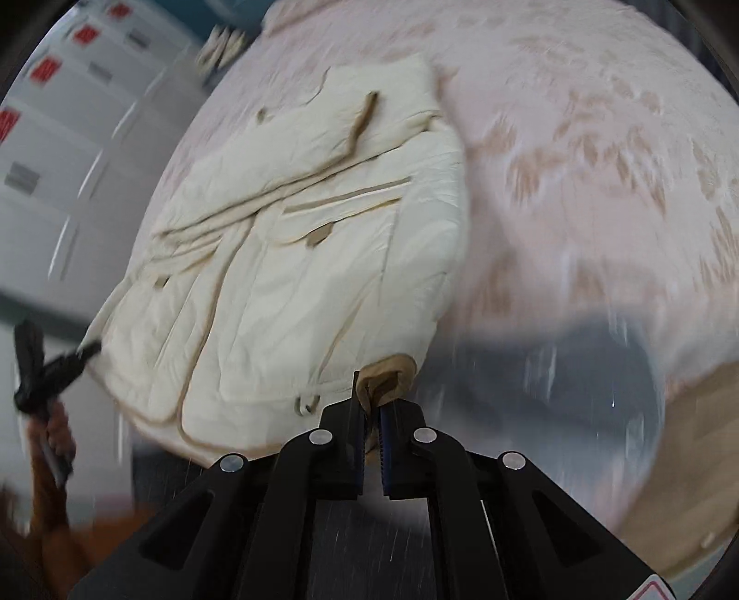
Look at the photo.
(1) what is distance of the jacket located at [296, 259] to the camera
A) 0.26 meters B) 0.13 meters
Solution: A
(2) Distance of the spot at pixel [474, 495] from the lens?
A) 0.05 meters B) 0.03 meters C) 0.10 meters
Solution: A
(3) Find the distance between the spot at pixel [480, 318] and the camera.
A) 0.21 meters B) 0.09 meters
Solution: A
